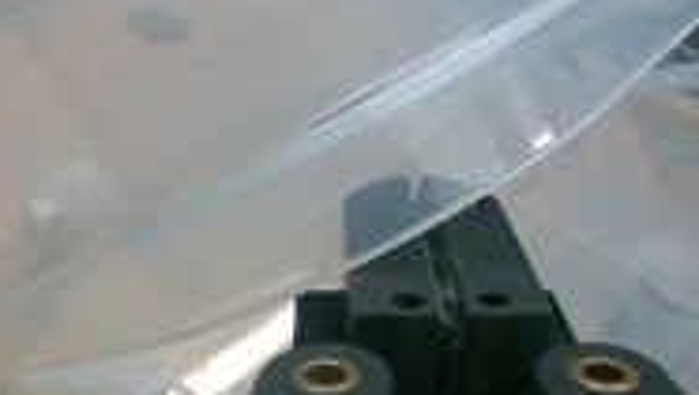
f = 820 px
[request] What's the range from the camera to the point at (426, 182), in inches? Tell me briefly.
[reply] Depth: 4.1 inches.
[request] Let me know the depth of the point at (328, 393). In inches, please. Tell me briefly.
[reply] 2.9 inches.
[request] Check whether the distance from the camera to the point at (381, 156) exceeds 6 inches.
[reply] No.
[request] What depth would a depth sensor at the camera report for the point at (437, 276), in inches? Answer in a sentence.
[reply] I'd estimate 3.8 inches.
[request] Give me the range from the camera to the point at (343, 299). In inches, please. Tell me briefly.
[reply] Somewhere near 3.7 inches.
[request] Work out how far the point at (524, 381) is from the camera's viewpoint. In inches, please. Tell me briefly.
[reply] Close to 3.3 inches.
